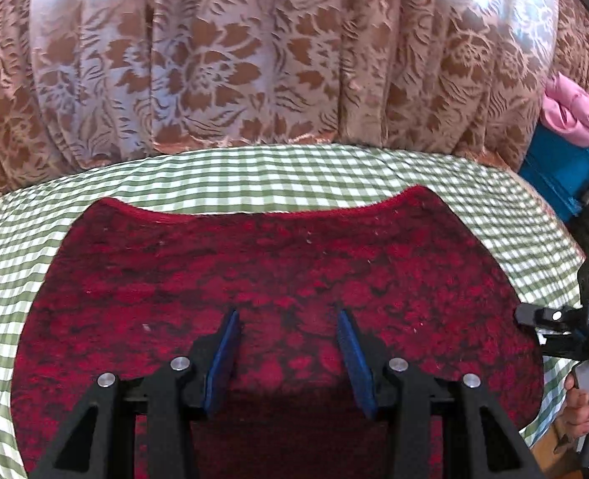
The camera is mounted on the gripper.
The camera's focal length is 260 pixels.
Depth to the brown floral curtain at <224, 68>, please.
35.8 centimeters, roughly.
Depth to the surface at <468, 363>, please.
12.8 centimeters, roughly.
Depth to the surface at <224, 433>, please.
8.9 centimeters, roughly.
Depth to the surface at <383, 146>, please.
50.4 centimeters, roughly.
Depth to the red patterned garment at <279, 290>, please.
14.7 centimeters, roughly.
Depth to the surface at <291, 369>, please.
11.4 centimeters, roughly.
